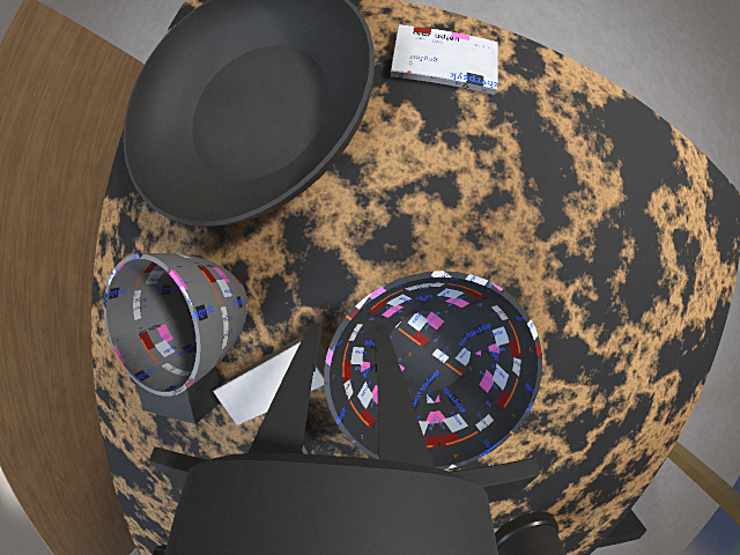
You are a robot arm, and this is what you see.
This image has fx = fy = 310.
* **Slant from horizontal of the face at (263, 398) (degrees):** 0
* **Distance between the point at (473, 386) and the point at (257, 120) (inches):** 11.6
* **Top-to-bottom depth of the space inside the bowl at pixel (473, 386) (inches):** 2.4
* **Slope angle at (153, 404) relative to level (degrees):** 0
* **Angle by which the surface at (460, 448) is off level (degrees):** 69
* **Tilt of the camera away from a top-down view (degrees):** 8
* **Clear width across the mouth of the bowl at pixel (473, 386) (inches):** 5.5
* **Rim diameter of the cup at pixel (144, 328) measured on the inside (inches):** 3.6
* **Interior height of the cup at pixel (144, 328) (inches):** 3.8
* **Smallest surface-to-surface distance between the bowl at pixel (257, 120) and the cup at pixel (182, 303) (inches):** 0.9
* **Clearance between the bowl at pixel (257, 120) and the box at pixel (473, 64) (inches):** 1.1
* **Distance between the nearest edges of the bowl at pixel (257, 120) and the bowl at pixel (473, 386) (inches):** 3.1
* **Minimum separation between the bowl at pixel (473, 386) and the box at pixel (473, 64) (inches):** 6.5
